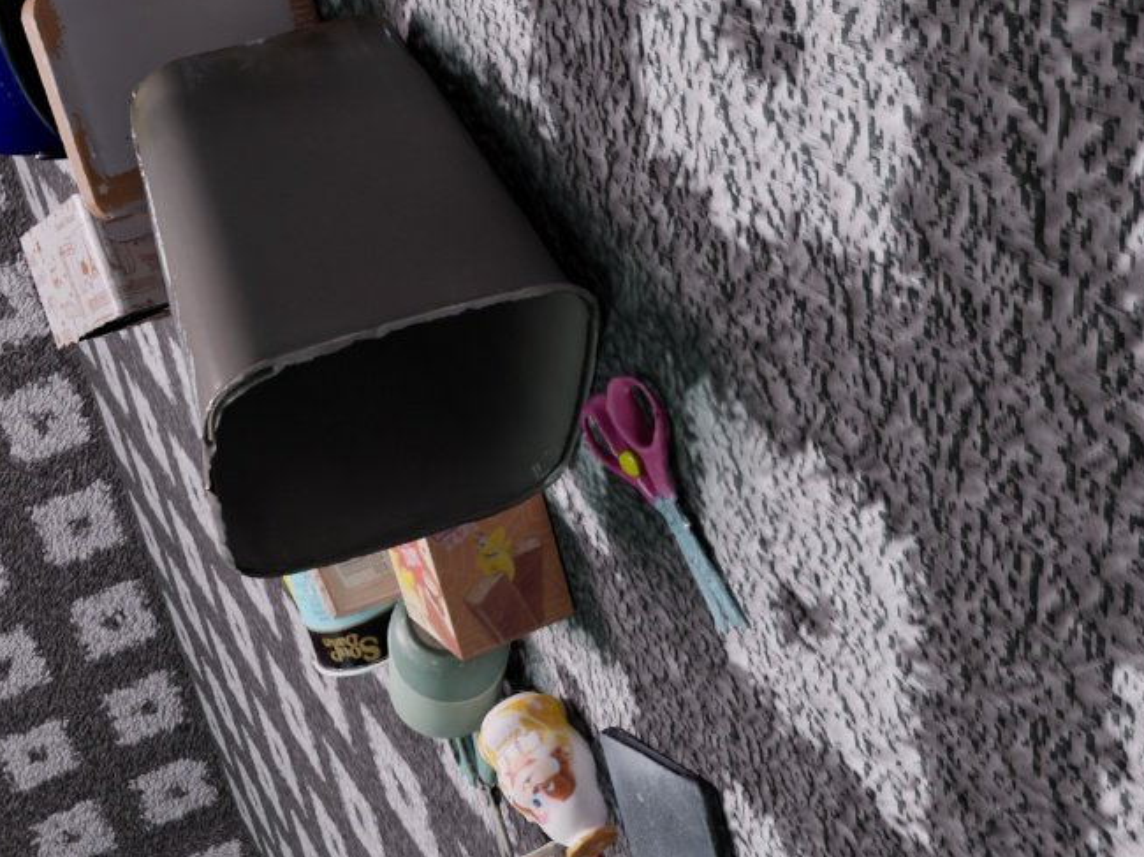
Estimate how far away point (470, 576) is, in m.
0.934
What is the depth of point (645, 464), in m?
0.739
